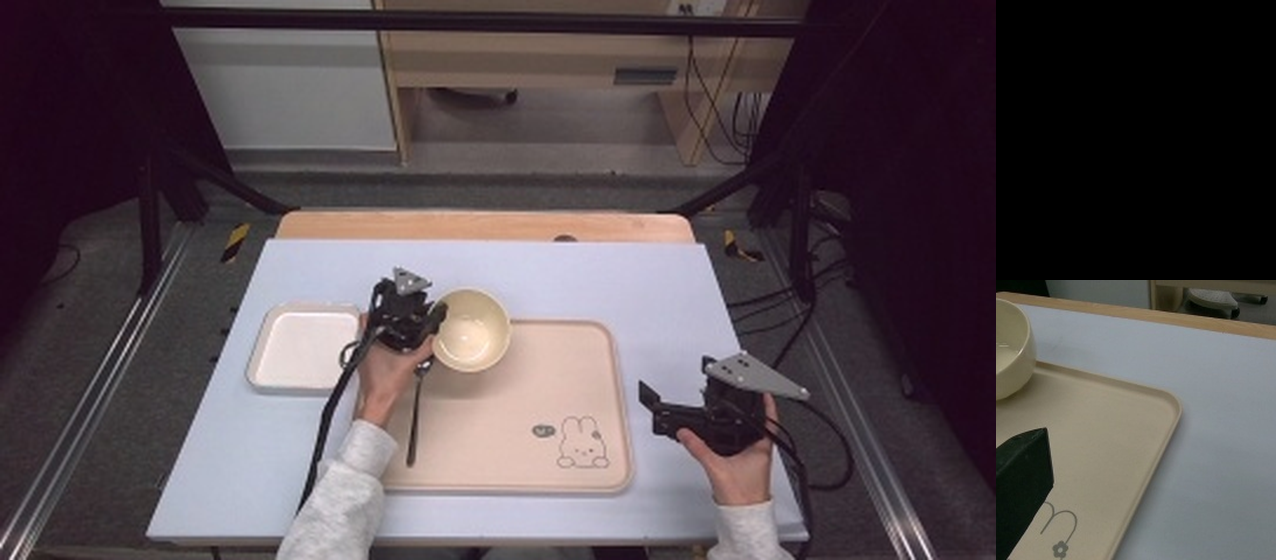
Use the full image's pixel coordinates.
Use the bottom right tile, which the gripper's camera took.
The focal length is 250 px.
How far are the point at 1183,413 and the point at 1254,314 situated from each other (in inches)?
68.98

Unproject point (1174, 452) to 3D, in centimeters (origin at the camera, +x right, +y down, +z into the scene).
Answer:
(3.8, 3.1, 24.5)

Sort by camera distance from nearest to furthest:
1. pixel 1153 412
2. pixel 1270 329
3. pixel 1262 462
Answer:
1. pixel 1262 462
2. pixel 1153 412
3. pixel 1270 329

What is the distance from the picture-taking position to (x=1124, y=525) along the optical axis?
0.190m

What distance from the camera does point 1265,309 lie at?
5.647ft

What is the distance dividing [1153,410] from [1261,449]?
118 millimetres

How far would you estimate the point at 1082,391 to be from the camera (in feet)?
1.040

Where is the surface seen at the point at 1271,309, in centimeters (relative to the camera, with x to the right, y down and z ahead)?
(95.4, -77.3, 171.5)

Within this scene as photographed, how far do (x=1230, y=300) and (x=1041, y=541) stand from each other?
185.7cm

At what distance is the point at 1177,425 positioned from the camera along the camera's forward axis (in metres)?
0.269

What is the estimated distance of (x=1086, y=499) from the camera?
0.215m

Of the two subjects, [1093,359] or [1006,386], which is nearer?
[1006,386]

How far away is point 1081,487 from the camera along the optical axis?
22.5 cm

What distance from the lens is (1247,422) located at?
0.263 metres

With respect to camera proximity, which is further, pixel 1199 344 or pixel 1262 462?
pixel 1199 344

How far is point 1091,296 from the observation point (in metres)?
1.586

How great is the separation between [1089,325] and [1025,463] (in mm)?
413

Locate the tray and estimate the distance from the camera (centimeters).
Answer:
(1097, 433), 26.7 centimeters
